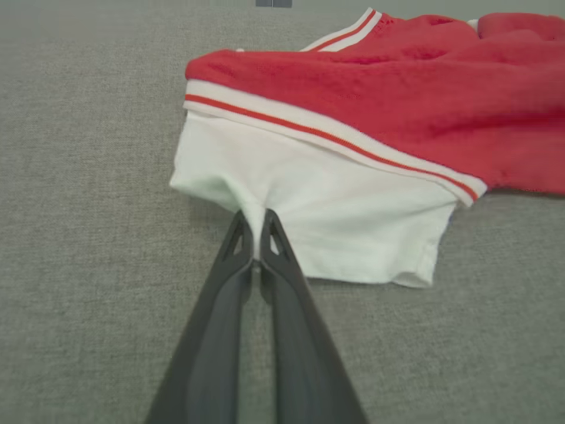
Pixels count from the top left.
the garment at [399, 88] depth value ... 17 centimetres
depth reading for the spot at [438, 397] ... 11 centimetres
straight-line distance the spot at [284, 113] to the spot at [438, 397] ... 15 centimetres
the spot at [11, 337] range from camera ... 9 centimetres
camera range to the spot at [30, 33] ... 19 centimetres
the spot at [414, 81] camera depth ... 17 centimetres
sensor-to-spot at [284, 113] distance ... 16 centimetres
farther of the spot at [220, 233] and the spot at [461, 117] ... The spot at [461, 117]
